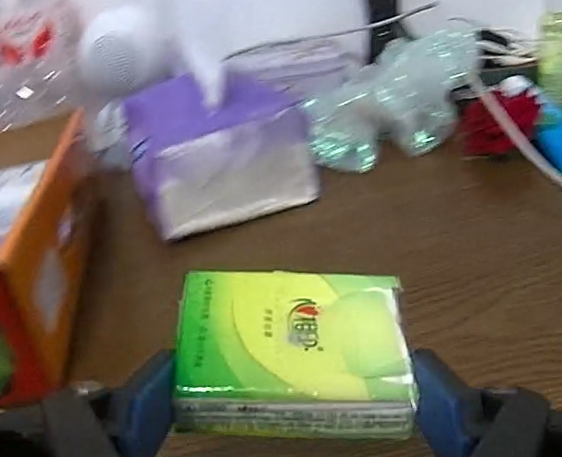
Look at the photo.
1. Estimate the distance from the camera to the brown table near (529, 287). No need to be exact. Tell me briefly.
Roughly 25 centimeters from the viewpoint.
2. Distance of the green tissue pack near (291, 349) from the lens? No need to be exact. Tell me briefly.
I'd say 13 centimeters.
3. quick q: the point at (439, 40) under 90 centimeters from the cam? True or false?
true
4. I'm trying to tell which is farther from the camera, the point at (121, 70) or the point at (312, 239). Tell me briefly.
It's the point at (121, 70).
